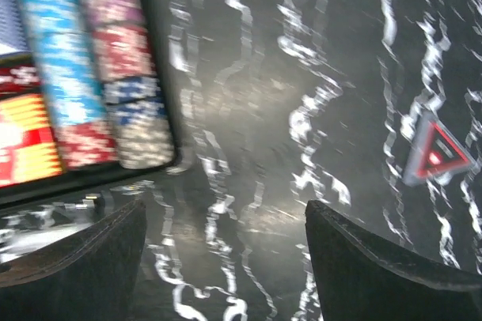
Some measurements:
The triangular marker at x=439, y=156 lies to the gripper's right.
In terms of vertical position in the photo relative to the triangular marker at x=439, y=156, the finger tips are further down.
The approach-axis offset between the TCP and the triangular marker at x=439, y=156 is 13.4 centimeters.
